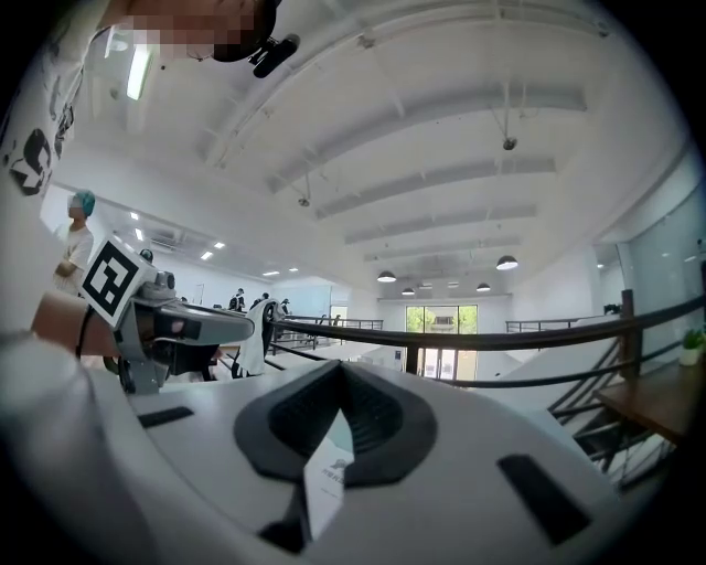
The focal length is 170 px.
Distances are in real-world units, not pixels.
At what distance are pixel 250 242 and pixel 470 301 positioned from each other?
6896 millimetres

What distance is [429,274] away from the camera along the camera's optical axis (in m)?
6.03

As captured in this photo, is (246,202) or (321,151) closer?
(321,151)

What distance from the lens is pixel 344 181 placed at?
3197mm

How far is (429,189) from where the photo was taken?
10.337 feet

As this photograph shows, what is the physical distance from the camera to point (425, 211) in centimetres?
391.3

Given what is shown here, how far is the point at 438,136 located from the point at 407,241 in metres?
3.29

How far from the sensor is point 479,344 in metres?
0.59

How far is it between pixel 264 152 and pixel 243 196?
984mm

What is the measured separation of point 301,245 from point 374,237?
223.4 centimetres

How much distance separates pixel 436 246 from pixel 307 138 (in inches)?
185.50

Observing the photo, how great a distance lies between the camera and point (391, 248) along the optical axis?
5.60 meters

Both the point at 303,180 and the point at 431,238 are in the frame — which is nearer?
the point at 303,180

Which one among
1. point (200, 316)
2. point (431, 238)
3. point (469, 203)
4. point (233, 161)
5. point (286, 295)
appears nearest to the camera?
point (200, 316)

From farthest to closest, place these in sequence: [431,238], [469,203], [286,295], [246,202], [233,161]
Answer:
1. [286,295]
2. [431,238]
3. [469,203]
4. [246,202]
5. [233,161]

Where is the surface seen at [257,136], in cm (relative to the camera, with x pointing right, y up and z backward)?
(-141.9, 229.7, -195.1)

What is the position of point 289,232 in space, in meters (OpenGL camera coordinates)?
(-1.353, 1.141, -3.733)

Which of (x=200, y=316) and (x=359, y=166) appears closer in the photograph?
(x=200, y=316)

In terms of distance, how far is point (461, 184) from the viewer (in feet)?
9.30

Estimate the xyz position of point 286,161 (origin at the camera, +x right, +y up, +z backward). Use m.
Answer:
(-1.113, 2.188, -2.576)

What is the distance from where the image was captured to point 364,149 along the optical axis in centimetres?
240.3

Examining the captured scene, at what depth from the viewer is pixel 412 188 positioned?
3086mm

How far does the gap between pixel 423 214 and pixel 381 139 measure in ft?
8.04
